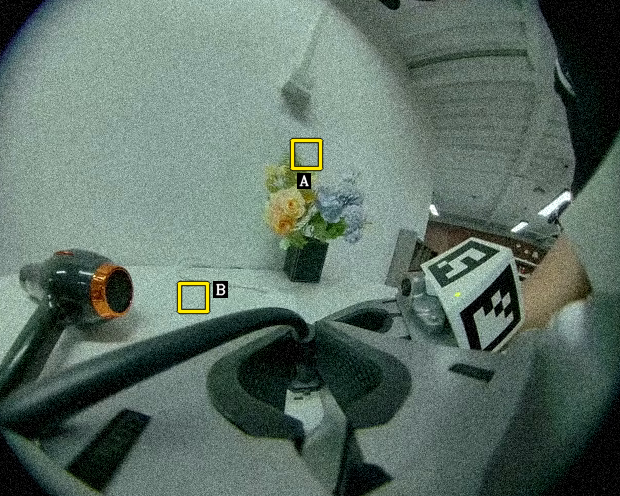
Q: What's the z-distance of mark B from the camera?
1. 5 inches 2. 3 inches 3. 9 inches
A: 3. 9 inches
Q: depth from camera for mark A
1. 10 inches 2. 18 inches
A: 2. 18 inches
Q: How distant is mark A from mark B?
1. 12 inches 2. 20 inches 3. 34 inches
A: 2. 20 inches
